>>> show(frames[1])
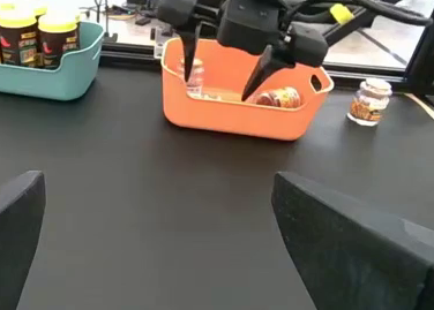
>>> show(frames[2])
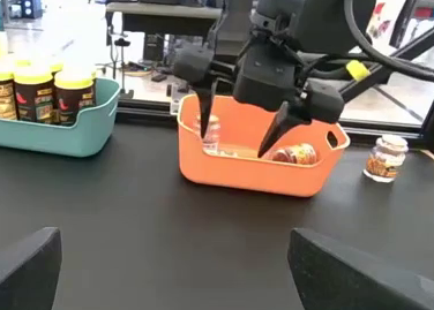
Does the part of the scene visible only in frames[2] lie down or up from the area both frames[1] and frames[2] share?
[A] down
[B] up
[B] up
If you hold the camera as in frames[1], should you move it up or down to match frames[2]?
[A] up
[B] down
[A] up
